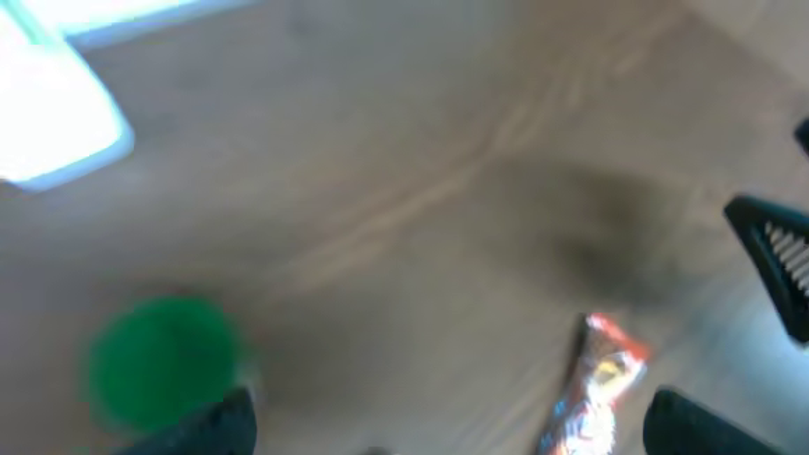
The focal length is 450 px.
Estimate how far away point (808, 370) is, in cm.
40.0
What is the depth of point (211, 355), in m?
0.233
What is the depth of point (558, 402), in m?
0.340
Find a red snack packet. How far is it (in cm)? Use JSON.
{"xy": [578, 440], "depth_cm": 31.0}
